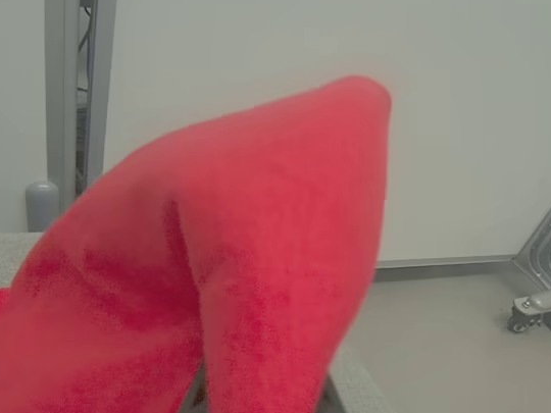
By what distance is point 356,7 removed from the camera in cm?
60.8

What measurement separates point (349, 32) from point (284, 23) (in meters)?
0.09

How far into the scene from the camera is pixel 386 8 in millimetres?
620

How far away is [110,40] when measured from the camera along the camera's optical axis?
21.11 inches

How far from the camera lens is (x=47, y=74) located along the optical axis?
0.53 meters

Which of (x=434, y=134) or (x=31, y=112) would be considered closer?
(x=31, y=112)

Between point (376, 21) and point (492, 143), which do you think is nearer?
point (376, 21)

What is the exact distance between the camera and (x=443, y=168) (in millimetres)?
814

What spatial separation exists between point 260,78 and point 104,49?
0.603 feet

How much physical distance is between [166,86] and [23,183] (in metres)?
0.20

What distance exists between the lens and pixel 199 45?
0.57m

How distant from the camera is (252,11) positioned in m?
0.57

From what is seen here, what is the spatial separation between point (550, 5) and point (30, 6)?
63.4 centimetres

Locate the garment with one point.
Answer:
[111,384]

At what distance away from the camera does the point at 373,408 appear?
0.29 metres

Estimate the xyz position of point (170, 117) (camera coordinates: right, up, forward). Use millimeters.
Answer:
(-126, 107, 613)

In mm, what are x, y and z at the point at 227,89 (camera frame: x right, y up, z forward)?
(-59, 141, 617)
